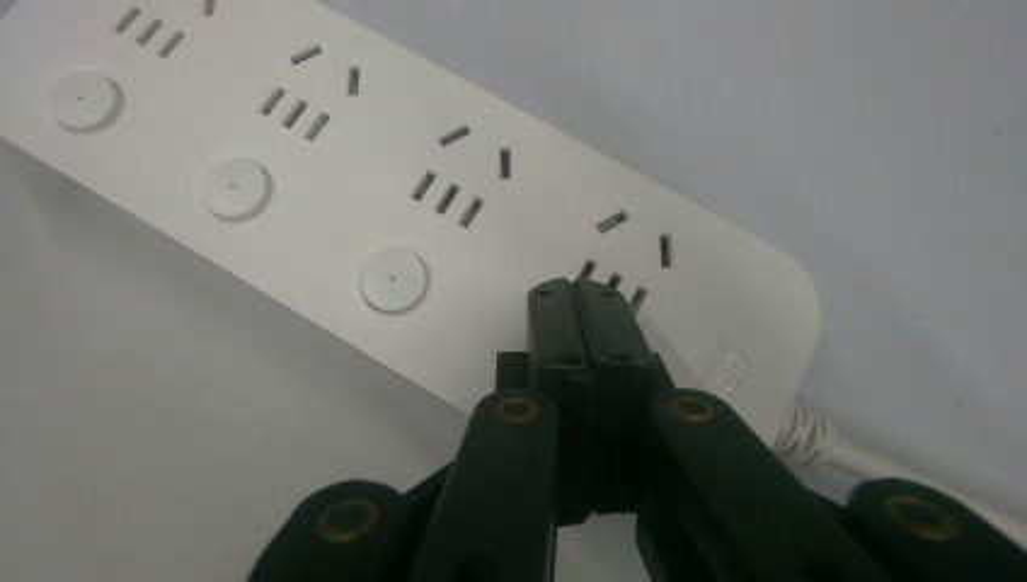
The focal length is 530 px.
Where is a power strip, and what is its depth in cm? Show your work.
Pixel: (369, 187)
Edges: (331, 333), (465, 83)
Span in the image = sqrt((465 - 331)^2 + (333 - 83)^2) = 284 px
Physical span: about 6.6 cm
Depth = focal length * physical span / span in the image = 530 * 6.6 / 284 = 12.3 cm
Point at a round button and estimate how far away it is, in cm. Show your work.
Pixel: (393, 275)
Edges: (394, 248), (394, 314)
Span in the image = 314 - 248 = 66 px
Physical span: about 1.5 cm
Depth = focal length * physical span / span in the image = 530 * 1.5 / 66 = 12.0 cm
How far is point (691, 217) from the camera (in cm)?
12.1
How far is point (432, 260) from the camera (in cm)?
11.7
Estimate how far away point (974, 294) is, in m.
0.154
